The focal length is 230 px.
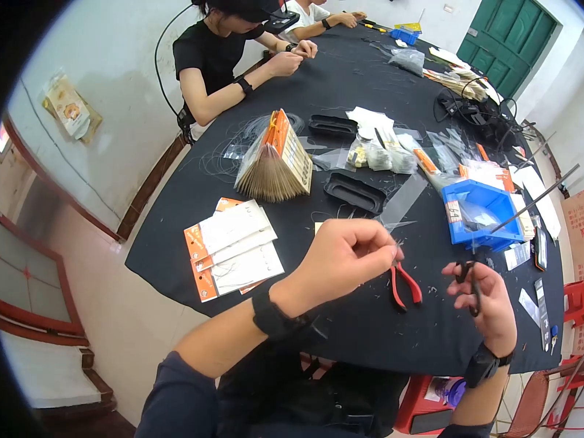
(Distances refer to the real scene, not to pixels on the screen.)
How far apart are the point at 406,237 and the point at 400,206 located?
0.064 m

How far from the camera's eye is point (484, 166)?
45.3 centimetres

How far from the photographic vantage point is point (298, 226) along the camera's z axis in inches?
14.82

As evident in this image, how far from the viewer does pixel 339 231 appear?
21.5cm

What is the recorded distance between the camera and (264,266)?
1.121 feet

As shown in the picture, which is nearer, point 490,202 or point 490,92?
point 490,202

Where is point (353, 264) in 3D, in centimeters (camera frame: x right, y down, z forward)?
(5.7, 4.2, 20.2)

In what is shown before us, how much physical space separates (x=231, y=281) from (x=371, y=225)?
22.3cm

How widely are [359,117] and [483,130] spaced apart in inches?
17.70

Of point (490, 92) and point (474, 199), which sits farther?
point (490, 92)

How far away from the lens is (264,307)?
0.226 m

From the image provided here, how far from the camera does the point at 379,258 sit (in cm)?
19.6

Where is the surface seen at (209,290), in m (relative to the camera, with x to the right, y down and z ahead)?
(-0.130, 0.107, 0.319)

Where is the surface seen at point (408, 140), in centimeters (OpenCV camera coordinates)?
(27.4, -19.6, 47.0)

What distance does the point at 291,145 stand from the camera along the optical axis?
336mm

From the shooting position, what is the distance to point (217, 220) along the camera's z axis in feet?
1.215

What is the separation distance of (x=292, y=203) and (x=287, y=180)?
0.054 m

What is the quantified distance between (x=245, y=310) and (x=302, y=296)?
9.7 centimetres

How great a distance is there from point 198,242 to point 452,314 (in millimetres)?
456

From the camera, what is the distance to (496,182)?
417 mm
